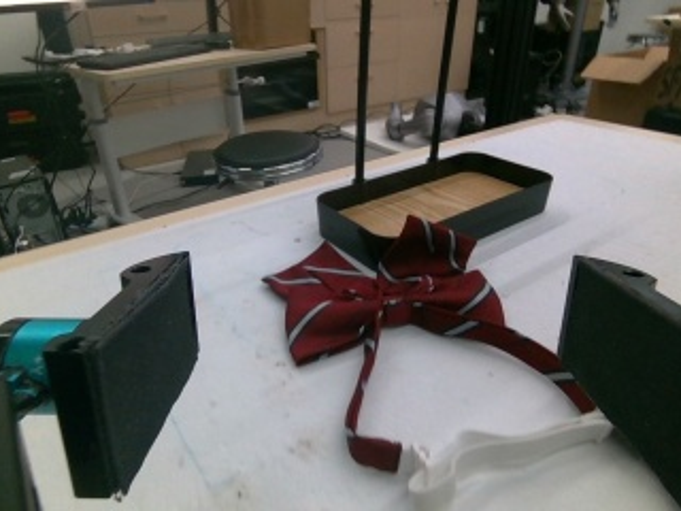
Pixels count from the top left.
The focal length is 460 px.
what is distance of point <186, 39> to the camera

168.4 cm or so.

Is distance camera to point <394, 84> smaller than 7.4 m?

Yep.

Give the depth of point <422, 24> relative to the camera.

Close to 297.9 cm.

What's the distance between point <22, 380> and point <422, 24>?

It's about 332.8 cm.

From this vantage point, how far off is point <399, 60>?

It's roughly 300.9 cm from the lens.

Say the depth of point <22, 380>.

Around 6.9 cm.

